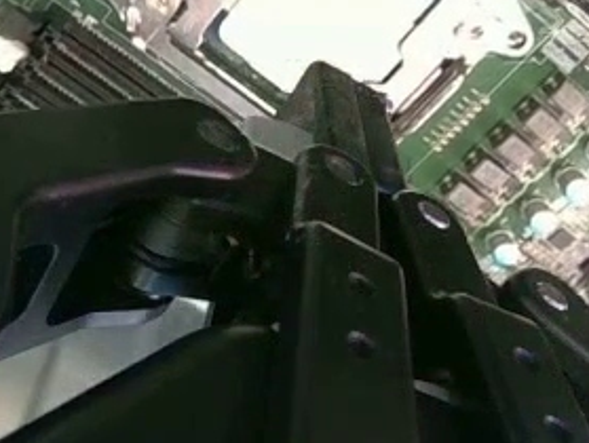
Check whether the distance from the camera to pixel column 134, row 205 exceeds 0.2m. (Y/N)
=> N.
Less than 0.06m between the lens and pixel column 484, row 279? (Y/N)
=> N.
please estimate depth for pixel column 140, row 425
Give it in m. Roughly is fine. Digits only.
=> 0.07
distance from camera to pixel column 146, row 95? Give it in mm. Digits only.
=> 235
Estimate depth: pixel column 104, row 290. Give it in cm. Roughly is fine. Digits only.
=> 11
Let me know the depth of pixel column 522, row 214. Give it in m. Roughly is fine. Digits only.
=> 0.26
